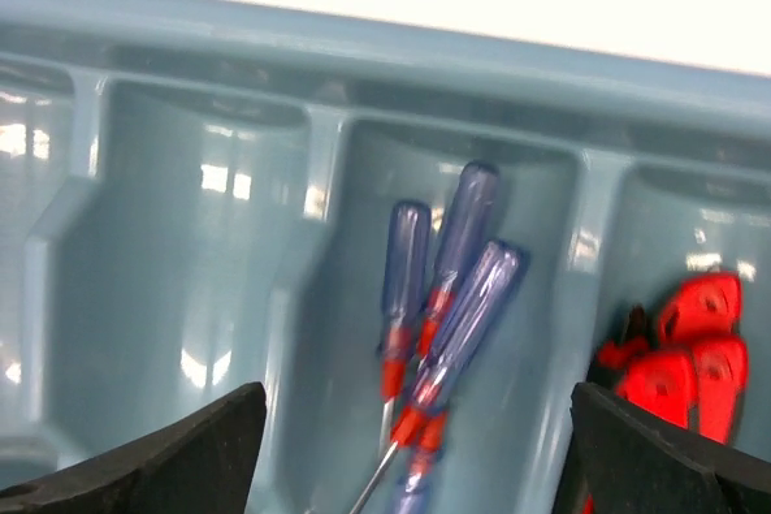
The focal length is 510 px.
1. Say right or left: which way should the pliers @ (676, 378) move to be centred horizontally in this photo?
Left.
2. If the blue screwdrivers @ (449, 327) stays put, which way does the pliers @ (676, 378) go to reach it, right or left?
Left.
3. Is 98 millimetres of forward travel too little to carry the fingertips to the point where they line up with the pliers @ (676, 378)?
No.
